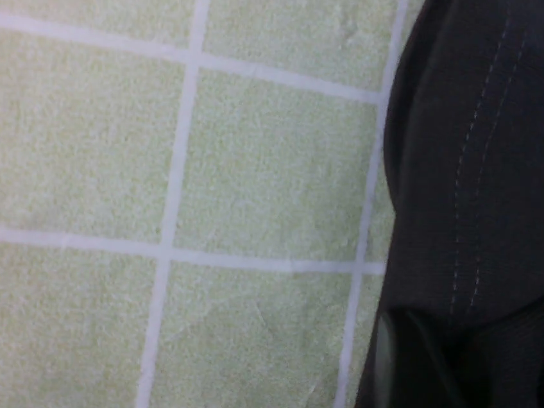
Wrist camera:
Operator: Give the 3D distance separating the spot at pixel x=54, y=59 and the spot at pixel x=219, y=380. Answer in a sentence.
Robot: Taking depth into account, the spot at pixel x=54, y=59 and the spot at pixel x=219, y=380 are 7.7 cm apart.
Operator: what is distance of the tablecloth at x=46, y=165 to the camera
Answer in a sentence.
Robot: The range from the camera to the tablecloth at x=46, y=165 is 11.4 cm.
Operator: Guess how far the spot at pixel x=210, y=27 is from the lens. Answer in a sentence.
Robot: The spot at pixel x=210, y=27 is at a depth of 12.1 cm.
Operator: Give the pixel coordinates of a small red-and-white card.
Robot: I can't find the small red-and-white card in this picture.
